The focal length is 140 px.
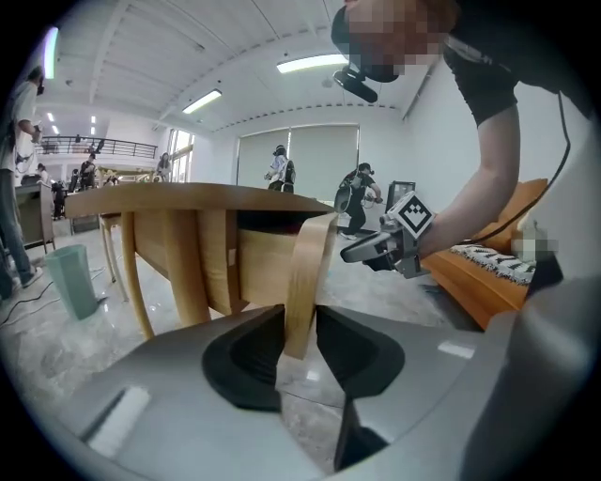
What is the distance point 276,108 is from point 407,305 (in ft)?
14.605

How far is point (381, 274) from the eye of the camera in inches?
40.42

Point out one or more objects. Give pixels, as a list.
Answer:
- table legs (132, 271)
- teal bin (70, 277)

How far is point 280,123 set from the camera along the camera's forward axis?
3195 mm

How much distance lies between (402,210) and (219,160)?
5238mm

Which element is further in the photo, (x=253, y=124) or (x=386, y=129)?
(x=253, y=124)

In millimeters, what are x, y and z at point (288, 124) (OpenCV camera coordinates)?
(-325, -3006, 3146)

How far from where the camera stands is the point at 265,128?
131.14 inches

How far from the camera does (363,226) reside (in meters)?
3.063

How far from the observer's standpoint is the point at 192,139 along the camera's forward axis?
415.7 centimetres

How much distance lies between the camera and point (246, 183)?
13.122 feet

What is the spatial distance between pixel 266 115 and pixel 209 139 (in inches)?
91.16

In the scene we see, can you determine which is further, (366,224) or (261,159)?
(261,159)

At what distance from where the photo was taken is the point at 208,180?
4.134 m

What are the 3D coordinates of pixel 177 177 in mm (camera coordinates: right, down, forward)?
(-5256, -2619, 4650)

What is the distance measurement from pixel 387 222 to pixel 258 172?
13.849ft

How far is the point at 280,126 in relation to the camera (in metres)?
3.217
